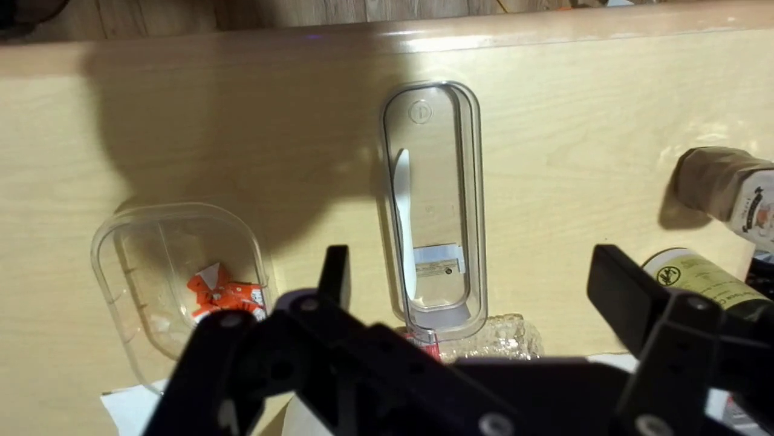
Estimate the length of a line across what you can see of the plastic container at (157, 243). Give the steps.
Real span ≈ 17.4 cm
Opposite edges: (112, 316), (256, 240)
Span in pixels = √((256 − 112)² + (316 − 240)²) = 163 px
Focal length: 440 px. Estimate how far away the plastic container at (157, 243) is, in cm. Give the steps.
Depth = focal length × real span / span in pixels = 440 × 17.4 / 163 = 47.0 cm
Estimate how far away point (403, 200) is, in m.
0.428
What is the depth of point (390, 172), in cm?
41.9
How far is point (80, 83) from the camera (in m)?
0.370
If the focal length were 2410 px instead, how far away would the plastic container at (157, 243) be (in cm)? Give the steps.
Depth = focal length × real span / span in pixels = 2410 × 17.4 / 163 = 257.3 cm
